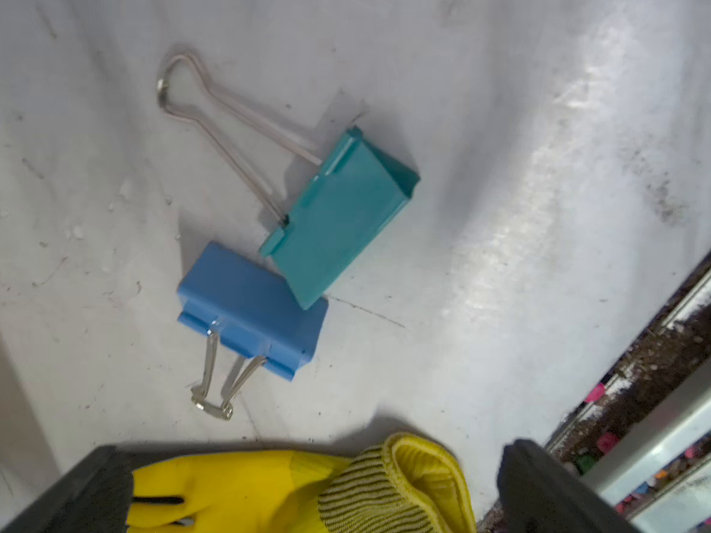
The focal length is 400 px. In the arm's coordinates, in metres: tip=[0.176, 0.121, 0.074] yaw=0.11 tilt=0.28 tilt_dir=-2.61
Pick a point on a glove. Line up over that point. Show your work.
Glove: at (302, 520)
Going straight down, the gripper lands at: (357, 283)
Offset right in the image ≈ -0.014 m
Offset up in the image ≈ -0.122 m
Image right, in the arm's axes = (cos(yaw), sin(yaw)) = (cos(0.11), sin(0.11)) = (0.994, 0.110)
Image up, in the arm's axes = (-sin(yaw), cos(yaw)) = (-0.110, 0.994)
Move = offset right × image right + offset up × image up = -0.014 × (0.994, 0.110) + (-0.122) × (-0.110, 0.994) = (0.000, -0.123) m
Target = tip + move = (0.176, 0.121) + (0.000, -0.123) = (0.176, -0.002) m
Distance to move = √(0.000² + (-0.123)²) = 0.123 m
Lined up before moving (within 0.02 m)? 0.123 ≥ 0.02, so no
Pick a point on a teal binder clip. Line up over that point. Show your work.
Teal binder clip: at (362, 185)
Going straight down, the gripper lands at: (357, 283)
Offset right in the image ≈ 0.001 m
Offset up in the image ≈ 0.043 m
Image right, in the arm's axes = (cos(yaw), sin(yaw)) = (cos(0.11), sin(0.11)) = (0.994, 0.110)
Image up, in the arm's axes = (-sin(yaw), cos(yaw)) = (-0.110, 0.994)
Move = offset right × image right + offset up × image up = 0.001 × (0.994, 0.110) + 0.043 × (-0.110, 0.994) = (-0.004, 0.043) m
Target = tip + move = (0.176, 0.121) + (-0.004, 0.043) = (0.172, 0.164) m
Distance to move = √((-0.004)² + 0.043²) = 0.043 m
Lined up before moving (within 0.02 m)? 0.043 ≥ 0.02, so no
